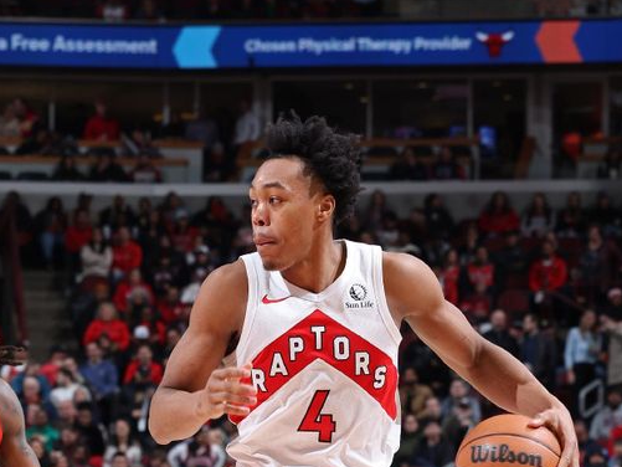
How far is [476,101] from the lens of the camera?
2748 cm

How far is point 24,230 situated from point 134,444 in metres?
7.45

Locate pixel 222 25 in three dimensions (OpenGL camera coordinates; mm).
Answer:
(-1458, 3434, -25533)

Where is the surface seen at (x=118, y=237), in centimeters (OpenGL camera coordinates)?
(-274, -6, -2187)

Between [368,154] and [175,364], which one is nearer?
[175,364]

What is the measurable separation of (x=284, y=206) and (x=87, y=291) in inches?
611

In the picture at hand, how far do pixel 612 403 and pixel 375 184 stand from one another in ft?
28.2

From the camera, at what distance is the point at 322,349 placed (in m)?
5.71

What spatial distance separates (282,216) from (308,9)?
2065 cm

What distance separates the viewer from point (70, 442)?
15.8 m

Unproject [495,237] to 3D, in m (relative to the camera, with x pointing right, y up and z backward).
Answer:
(2.69, -0.07, -22.60)

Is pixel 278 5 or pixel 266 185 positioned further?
pixel 278 5

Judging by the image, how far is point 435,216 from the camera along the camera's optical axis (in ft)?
75.1

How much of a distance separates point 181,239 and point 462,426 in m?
7.32

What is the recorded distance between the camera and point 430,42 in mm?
25563

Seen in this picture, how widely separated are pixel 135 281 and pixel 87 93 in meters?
8.04

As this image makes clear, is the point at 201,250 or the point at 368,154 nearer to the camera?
the point at 201,250

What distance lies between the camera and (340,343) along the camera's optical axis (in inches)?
226

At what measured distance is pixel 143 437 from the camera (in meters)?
16.7

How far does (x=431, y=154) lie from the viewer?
26.4 metres

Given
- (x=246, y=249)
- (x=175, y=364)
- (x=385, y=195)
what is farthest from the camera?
(x=385, y=195)

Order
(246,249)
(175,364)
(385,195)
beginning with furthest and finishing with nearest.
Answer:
(385,195) → (246,249) → (175,364)

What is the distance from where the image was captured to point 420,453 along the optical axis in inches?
636
